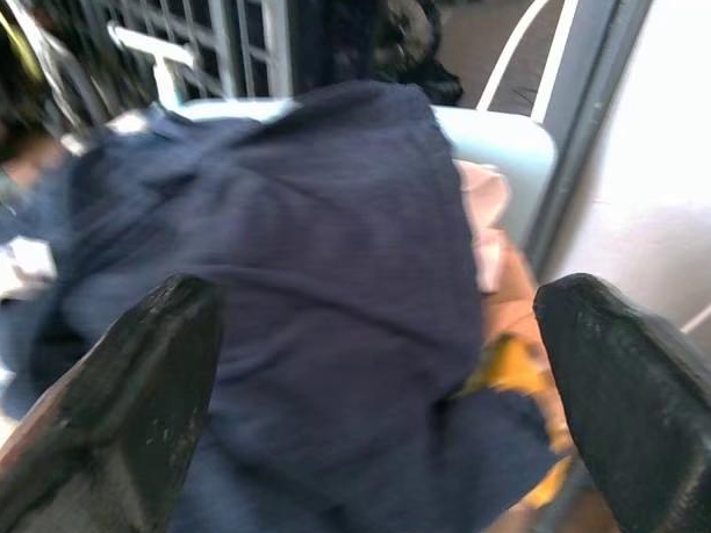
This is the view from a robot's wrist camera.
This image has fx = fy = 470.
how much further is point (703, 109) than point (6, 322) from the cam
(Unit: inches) about 18.2 inches
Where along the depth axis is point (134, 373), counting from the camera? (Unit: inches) about 2.6 inches
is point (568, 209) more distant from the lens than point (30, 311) yep
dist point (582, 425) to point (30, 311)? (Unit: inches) about 9.1 inches
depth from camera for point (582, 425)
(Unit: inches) about 3.4 inches
